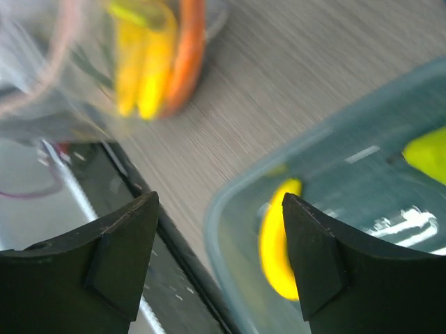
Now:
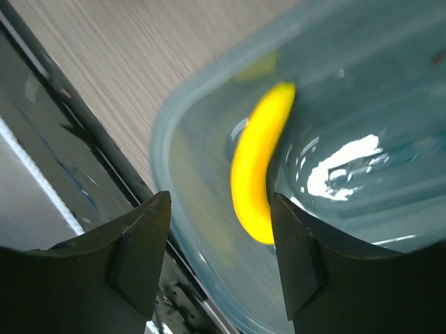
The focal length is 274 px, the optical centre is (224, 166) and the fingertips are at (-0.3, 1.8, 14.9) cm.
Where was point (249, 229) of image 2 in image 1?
[276, 286]
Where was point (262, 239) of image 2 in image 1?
[286, 295]
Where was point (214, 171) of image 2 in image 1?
[247, 242]
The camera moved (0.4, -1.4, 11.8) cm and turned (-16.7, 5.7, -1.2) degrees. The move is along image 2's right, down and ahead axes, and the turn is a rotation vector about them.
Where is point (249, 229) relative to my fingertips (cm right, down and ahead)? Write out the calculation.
Match in image 1: (276, 286)
Lens distortion: small
With the camera's turn undone = (276, 286) rotated by (16.7, -5.7, 1.2) degrees = (244, 199)
Shift in y = 199 - 229 = -30 px
Pixels from centre = 199 - 166 = 33 px
Depth = (focal length · move down - pixels from centre · move ahead) / shift = (274 · (-1.4) - 33 · 11.8) / (-30) = (-383.6 - 389.4) / (-30) = -773 / (-30) = 25.8 cm
Right of the camera = (x - centre x) · depth / focal length = (249 - 224) · 25.8 / 274 = 2.4 cm
Down from the camera = (y - centre y) · depth / focal length = (229 - 166) · 25.8 / 274 = 5.9 cm
Offset = (right, down, depth) - fingertips = (2.4, 5.9, 25.8) - (-0.3, 1.8, 14.9) = (2.7, 4.1, 10.9) cm
Between the fingers? no
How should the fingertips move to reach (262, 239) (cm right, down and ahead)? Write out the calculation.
Match in image 1: (286, 295)
Lens distortion: small
With the camera's turn undone = (286, 295) rotated by (16.7, -5.7, 1.2) degrees = (252, 207)
Shift in y = 207 - 239 = -32 px
Pixels from centre = 207 - 166 = 41 px
Depth = (focal length · move down - pixels from centre · move ahead) / shift = (274 · (-1.4) - 41 · 11.8) / (-32) = (-383.6 - 483.8) / (-32) = -867.4 / (-32) = 27.1 cm
Right of the camera = (x - centre x) · depth / focal length = (262 - 224) · 27.1 / 274 = 3.8 cm
Down from the camera = (y - centre y) · depth / focal length = (239 - 166) · 27.1 / 274 = 7.2 cm
Offset = (right, down, depth) - fingertips = (3.8, 7.2, 27.1) - (-0.3, 1.8, 14.9) = (4.1, 5.4, 12.2) cm
Between the fingers? no
